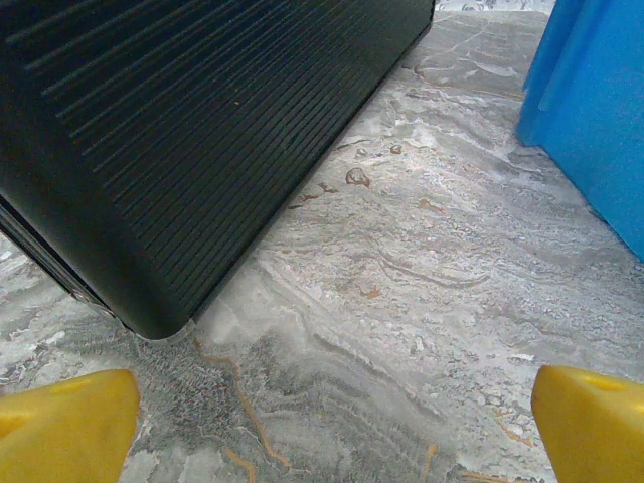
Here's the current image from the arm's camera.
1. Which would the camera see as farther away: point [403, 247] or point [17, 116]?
Point [403, 247]
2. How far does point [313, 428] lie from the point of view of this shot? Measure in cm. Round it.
Approx. 14 cm
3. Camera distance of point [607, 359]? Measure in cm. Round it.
Approx. 16 cm
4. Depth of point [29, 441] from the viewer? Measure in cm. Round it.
Approx. 6 cm
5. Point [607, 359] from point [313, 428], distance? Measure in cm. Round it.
Approx. 12 cm
